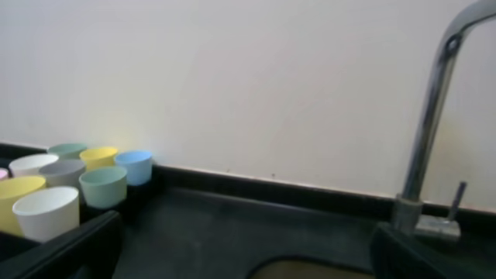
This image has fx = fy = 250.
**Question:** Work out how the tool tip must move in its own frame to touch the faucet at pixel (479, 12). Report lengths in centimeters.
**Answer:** right: 24.8cm, up: 7.0cm, forward: 24.4cm

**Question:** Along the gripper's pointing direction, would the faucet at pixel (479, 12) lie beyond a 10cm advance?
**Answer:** yes

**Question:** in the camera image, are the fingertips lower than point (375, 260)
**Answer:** no

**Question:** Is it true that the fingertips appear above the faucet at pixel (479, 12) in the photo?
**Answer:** no

